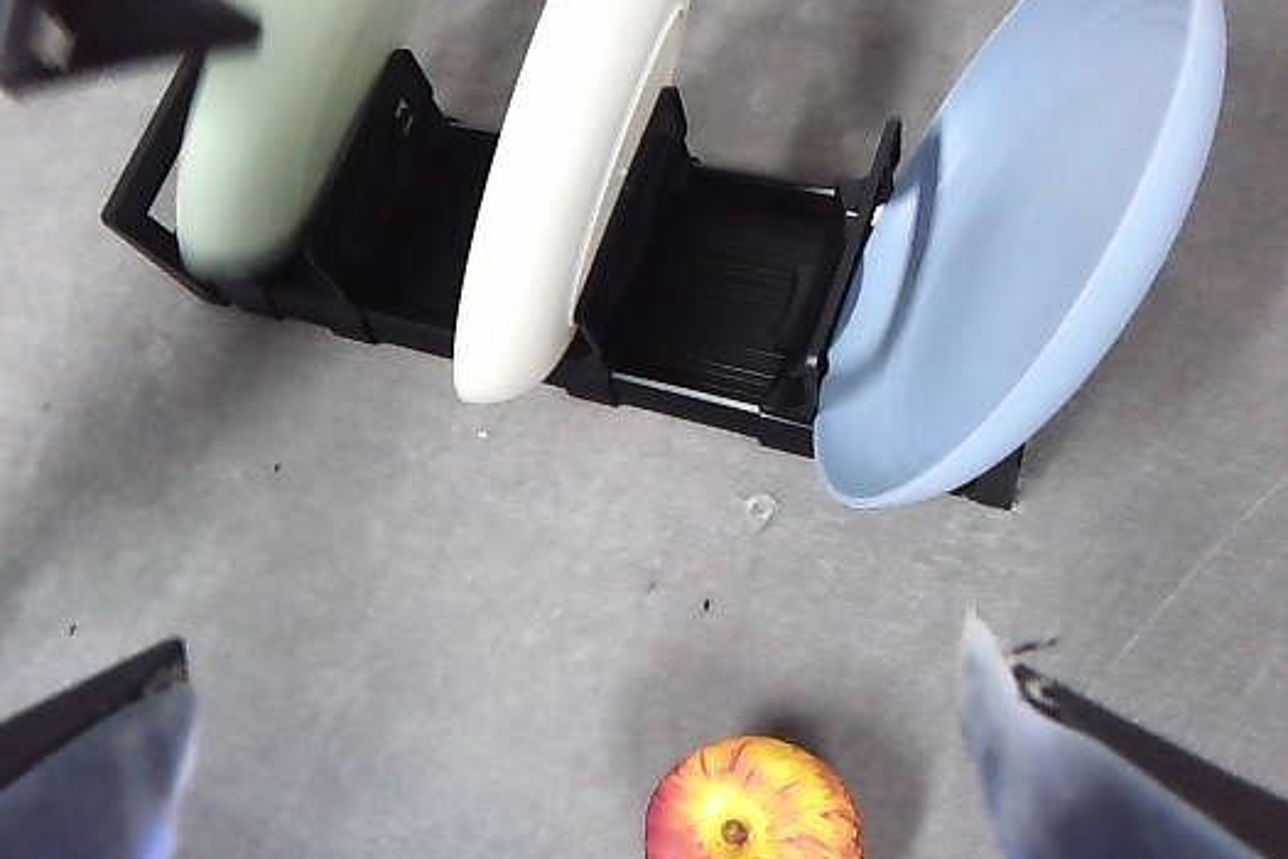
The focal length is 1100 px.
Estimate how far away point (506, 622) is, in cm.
46.1
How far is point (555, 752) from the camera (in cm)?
43.7
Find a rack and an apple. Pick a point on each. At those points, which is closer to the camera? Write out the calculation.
Rack: at (693, 290), depth ≈ 48.4 cm
Apple: at (756, 847), depth ≈ 34.8 cm
Comparison: 34.8 < 48.4
Closer to the camera: apple
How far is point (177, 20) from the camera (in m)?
0.36
